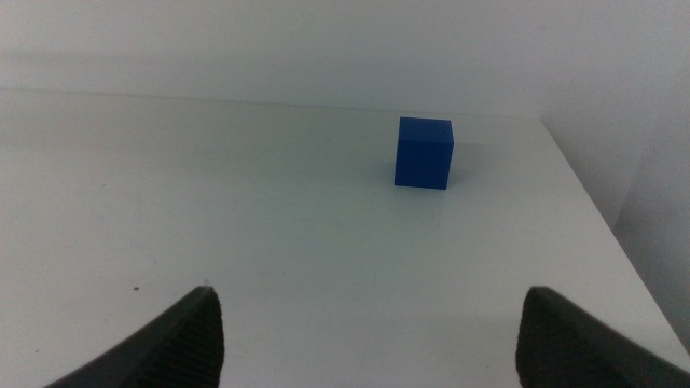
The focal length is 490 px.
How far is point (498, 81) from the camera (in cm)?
61.5
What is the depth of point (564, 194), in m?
0.48
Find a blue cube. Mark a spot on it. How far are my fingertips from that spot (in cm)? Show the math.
Where the fingertips would meet: at (372, 322), depth ≈ 11.9 cm
Blue cube: at (423, 153), depth ≈ 44.8 cm
Forward = object depth − fingertip depth = 44.8 − 11.9 = 32.9 cm
Right of the fingertips ≈ 6.5 cm
Down from the fingertips ≈ -6.8 cm
Total distance = √(forward² + right² + down²) = √(32.9² + 6.5² + (-6.8)²) = 34.2 cm
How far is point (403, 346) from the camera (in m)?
0.32
